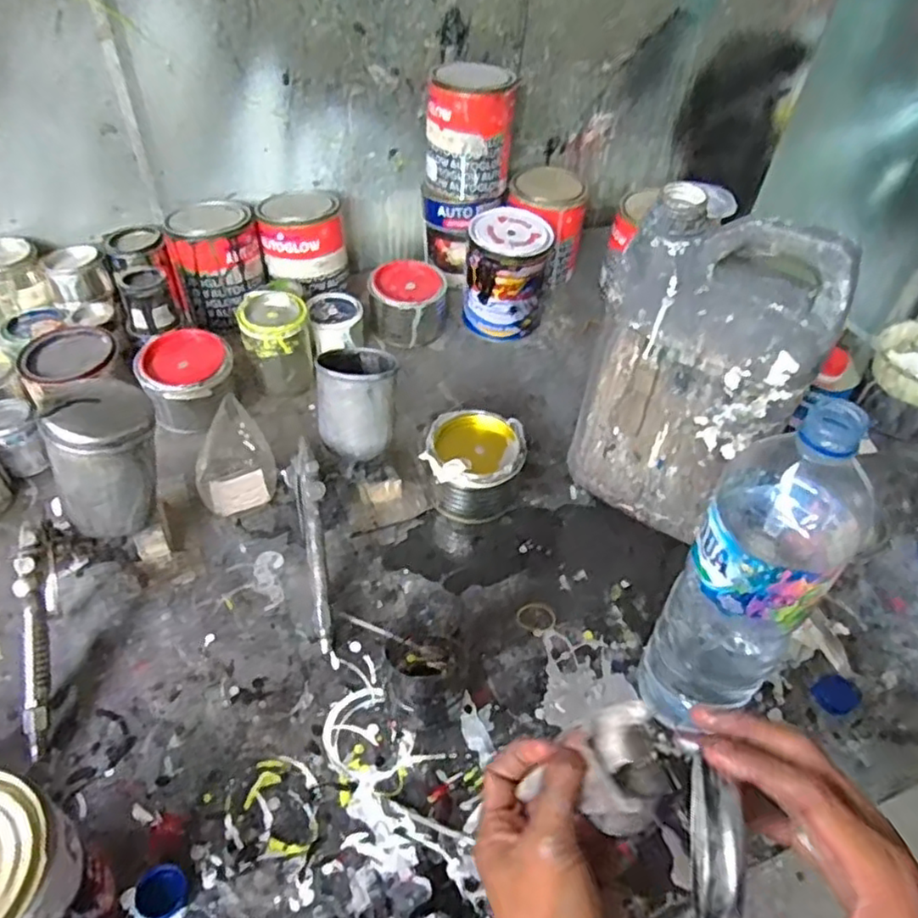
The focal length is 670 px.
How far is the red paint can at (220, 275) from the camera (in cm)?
85.2
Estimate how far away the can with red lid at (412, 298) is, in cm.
87.3
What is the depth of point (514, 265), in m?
0.819
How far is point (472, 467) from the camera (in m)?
0.660
